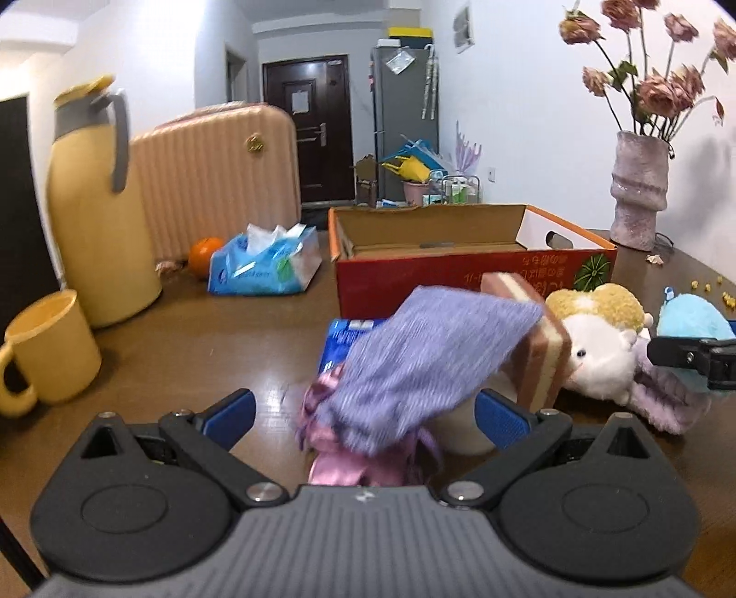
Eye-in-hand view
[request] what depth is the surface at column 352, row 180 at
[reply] 183.0 inches
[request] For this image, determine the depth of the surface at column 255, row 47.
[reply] 137.4 inches
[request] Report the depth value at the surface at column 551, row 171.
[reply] 47.1 inches
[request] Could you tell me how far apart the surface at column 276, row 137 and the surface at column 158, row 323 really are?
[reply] 12.0 inches
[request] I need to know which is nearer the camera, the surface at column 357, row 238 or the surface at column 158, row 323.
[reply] the surface at column 158, row 323
